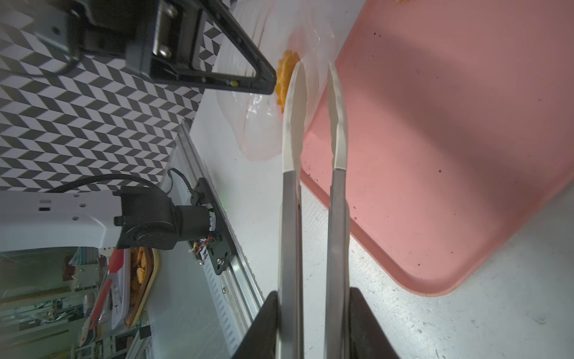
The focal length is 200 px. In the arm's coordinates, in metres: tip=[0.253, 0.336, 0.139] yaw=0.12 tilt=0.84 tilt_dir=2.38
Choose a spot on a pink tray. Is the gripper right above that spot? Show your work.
Pink tray: at (457, 72)
Going straight down, the gripper lands at: (377, 262)
Offset right in the picture ≈ 0.074 m
Offset up in the picture ≈ 0.151 m
Picture right, in the arm's axes = (cos(yaw), sin(yaw)) = (cos(0.12), sin(0.12)) = (0.993, 0.120)
Picture up, in the arm's axes = (-sin(yaw), cos(yaw)) = (-0.120, 0.993)
Move = offset right × picture right + offset up × picture up = 0.074 × (0.993, 0.120) + 0.151 × (-0.120, 0.993) = (0.055, 0.159) m
Target = tip + move = (0.253, 0.336) + (0.055, 0.159) = (0.308, 0.495) m
Length of the move = √(0.055² + 0.159²) = 0.168 m
Lined up (within 0.02 m)? 0.168 ≥ 0.02, so no
